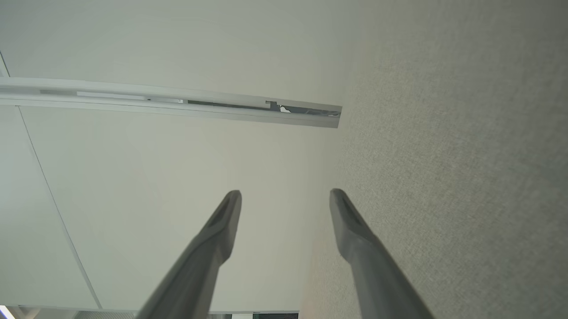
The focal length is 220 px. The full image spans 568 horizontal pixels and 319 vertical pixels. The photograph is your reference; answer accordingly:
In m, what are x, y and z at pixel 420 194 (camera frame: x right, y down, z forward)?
(0.108, 0.015, 0.173)

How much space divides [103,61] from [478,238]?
84.4cm

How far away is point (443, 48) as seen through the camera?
165mm

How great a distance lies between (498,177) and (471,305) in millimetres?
79

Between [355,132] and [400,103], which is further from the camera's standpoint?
[355,132]

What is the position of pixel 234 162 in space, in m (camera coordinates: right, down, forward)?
(-0.164, -0.045, 0.719)

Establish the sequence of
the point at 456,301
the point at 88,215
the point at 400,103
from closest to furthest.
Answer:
the point at 456,301, the point at 400,103, the point at 88,215

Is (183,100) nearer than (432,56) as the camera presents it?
No

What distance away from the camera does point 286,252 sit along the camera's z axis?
86.0cm

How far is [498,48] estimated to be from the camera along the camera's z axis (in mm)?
124

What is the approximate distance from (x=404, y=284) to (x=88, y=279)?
119.3cm

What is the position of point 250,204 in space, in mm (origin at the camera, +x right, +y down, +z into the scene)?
(-119, 100, 776)

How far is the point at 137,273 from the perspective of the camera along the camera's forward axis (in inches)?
33.38

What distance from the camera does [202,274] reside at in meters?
0.067

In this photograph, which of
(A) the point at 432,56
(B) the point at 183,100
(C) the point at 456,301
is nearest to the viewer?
(C) the point at 456,301

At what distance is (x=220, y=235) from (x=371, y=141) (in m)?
0.233

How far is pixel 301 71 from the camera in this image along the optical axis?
63.0 cm

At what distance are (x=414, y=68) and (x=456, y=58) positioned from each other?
1.93 inches

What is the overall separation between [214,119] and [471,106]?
25.13 inches

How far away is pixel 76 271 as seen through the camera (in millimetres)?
832

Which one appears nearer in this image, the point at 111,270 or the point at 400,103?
the point at 400,103

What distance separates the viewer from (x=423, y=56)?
0.616 feet

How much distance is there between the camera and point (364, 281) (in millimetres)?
68
